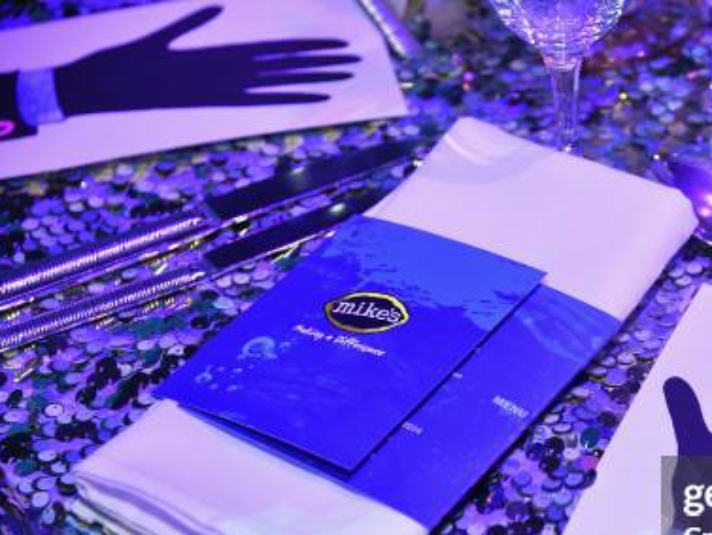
Tip to tip, the blue menu booklet located at (393, 363) measures about 17cm.
In reality, the blue menu booklet located at (393, 363) is 11cm wide.
The white folded napkin located at (312, 511) appears at a camera distance of 70cm.
